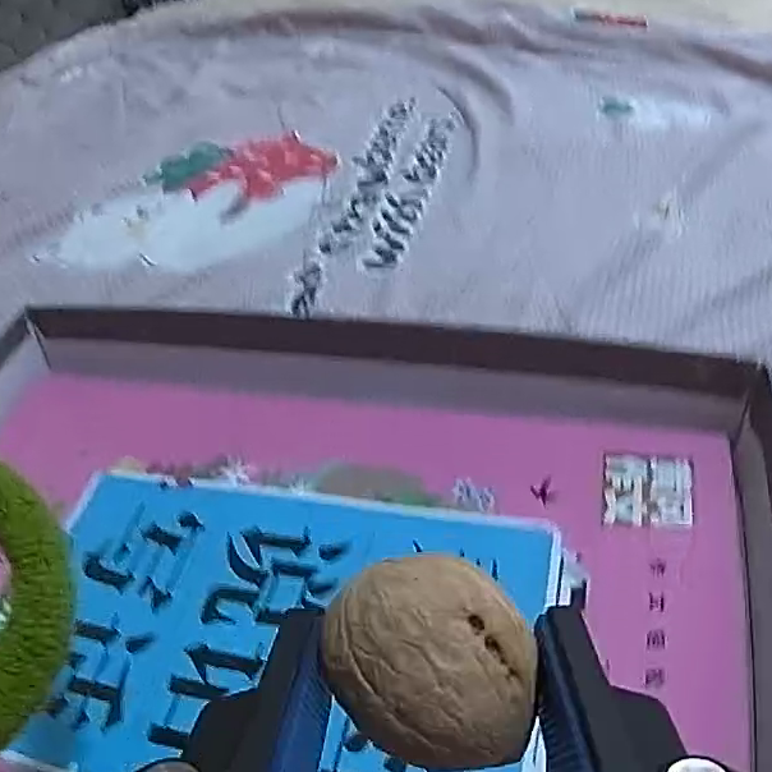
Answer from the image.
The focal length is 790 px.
How wide is the walnut from the gripper's point of view? Answer in centimeters. Digits only.
Answer:
3.1
camera to the walnut distance pls
Answer in centimeters. Digits only.
Answer:
10.1
